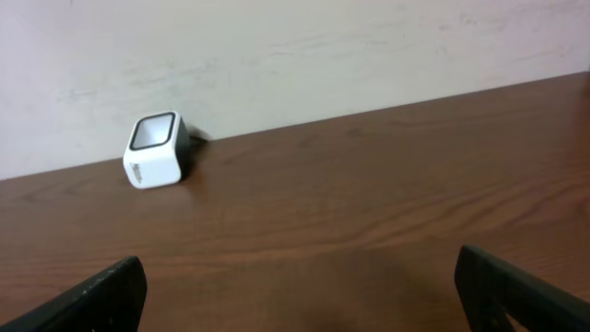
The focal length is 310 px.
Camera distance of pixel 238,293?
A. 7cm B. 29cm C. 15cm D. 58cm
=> B
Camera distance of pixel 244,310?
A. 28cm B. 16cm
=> A
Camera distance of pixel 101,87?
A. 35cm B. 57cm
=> B
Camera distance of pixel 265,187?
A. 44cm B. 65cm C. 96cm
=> A
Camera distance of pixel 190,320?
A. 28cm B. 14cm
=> A
